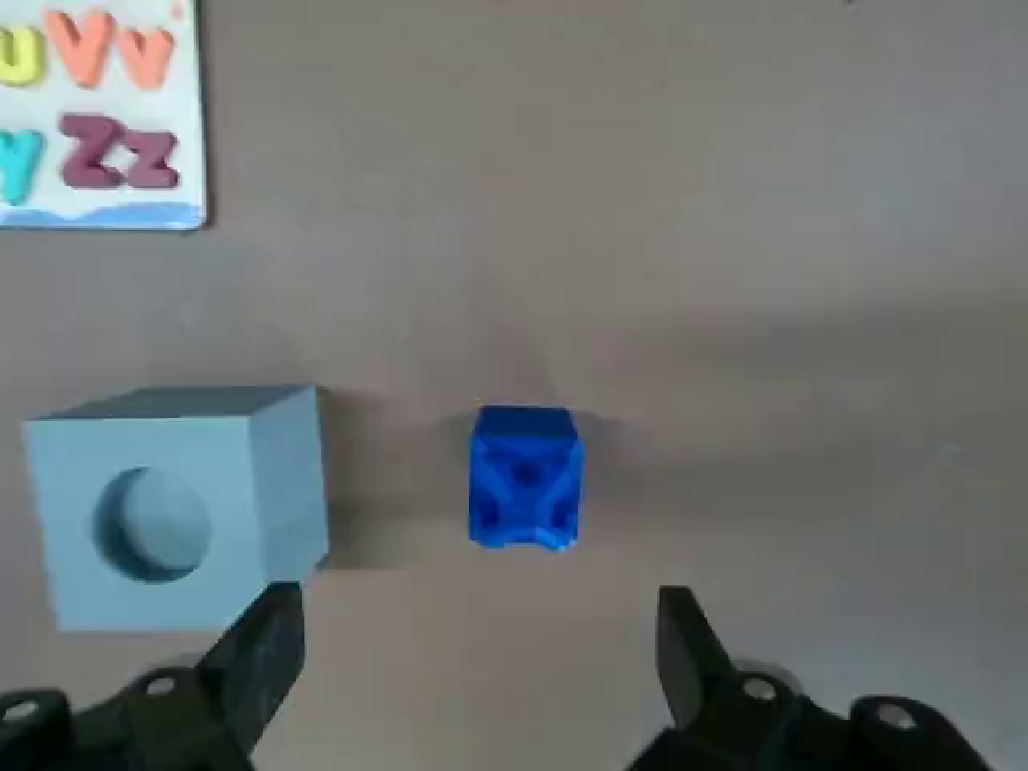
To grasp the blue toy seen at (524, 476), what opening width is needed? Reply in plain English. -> 4.5 centimetres, roughly.
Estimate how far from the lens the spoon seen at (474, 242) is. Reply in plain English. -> No spoon in view, so I can't say.
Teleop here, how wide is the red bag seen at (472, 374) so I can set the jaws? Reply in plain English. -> The camera can't see the red bag from here.
